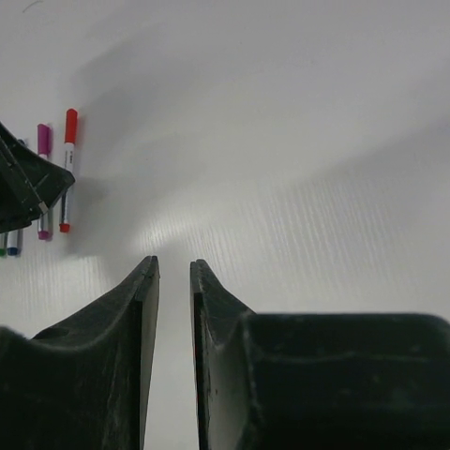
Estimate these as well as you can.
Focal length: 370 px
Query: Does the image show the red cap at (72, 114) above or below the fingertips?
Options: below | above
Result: above
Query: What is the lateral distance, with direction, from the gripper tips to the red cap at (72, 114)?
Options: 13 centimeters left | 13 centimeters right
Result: 13 centimeters left
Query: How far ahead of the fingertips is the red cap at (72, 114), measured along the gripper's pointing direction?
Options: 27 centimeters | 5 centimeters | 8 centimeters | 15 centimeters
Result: 27 centimeters
